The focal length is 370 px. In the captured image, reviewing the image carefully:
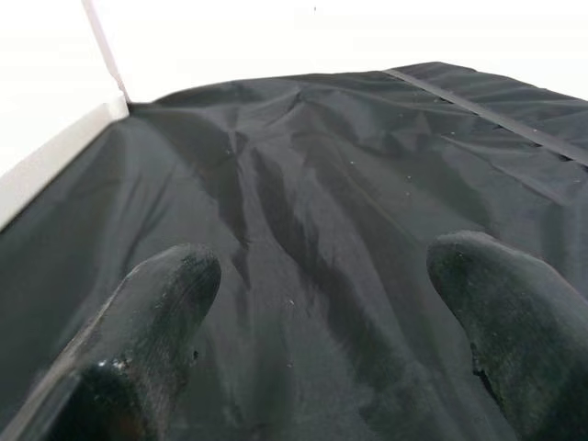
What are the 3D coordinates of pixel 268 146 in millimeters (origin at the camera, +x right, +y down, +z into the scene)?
(-24, -65, 355)

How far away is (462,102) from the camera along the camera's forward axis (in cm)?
44.4

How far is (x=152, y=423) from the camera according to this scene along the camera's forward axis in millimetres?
65

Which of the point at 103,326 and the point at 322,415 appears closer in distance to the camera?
the point at 103,326

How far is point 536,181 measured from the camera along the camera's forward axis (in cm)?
25.2

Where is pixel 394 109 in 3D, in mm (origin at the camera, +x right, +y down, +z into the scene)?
(116, -120, 424)

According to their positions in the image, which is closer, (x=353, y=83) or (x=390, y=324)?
(x=390, y=324)

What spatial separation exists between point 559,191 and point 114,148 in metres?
0.406

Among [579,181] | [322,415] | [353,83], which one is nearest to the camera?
[322,415]

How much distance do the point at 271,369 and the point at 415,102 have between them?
0.418 metres

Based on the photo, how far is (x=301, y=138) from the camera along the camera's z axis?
365mm

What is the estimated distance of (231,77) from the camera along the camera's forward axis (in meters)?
0.575

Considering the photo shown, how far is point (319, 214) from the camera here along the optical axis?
0.236 metres

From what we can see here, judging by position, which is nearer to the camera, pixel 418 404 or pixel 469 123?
pixel 418 404

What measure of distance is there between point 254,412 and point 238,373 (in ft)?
0.063

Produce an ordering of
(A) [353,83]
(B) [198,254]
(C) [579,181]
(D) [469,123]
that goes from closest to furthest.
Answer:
(B) [198,254]
(C) [579,181]
(D) [469,123]
(A) [353,83]

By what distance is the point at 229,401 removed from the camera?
13.8cm

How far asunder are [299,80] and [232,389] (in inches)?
19.31

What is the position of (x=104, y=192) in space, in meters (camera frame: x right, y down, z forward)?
(-0.154, -0.018, 0.302)

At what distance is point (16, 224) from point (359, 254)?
0.247 m

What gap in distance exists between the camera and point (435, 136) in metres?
0.348

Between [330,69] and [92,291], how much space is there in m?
0.505

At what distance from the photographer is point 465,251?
0.085 m
